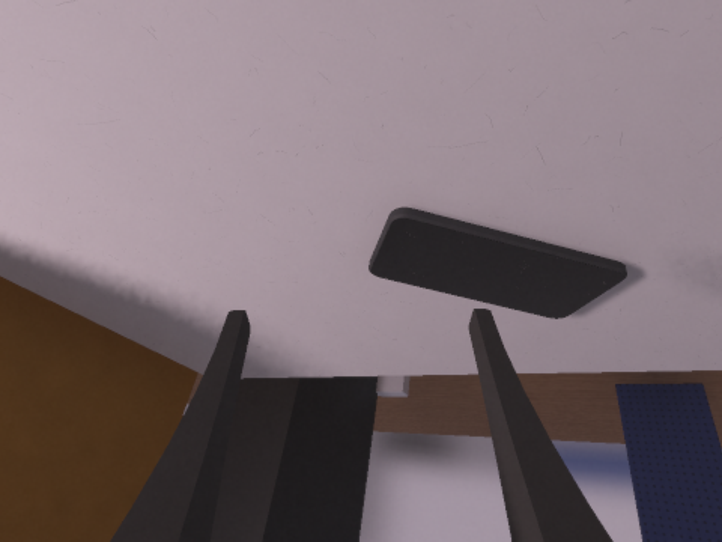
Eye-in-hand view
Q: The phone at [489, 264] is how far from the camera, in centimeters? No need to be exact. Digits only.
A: 27
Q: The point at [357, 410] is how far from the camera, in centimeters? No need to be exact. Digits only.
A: 172
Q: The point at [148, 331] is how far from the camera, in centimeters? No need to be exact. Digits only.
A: 50
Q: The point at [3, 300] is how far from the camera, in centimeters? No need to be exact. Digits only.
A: 46
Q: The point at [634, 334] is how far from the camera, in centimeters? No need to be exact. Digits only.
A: 33
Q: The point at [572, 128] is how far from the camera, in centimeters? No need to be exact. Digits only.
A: 19
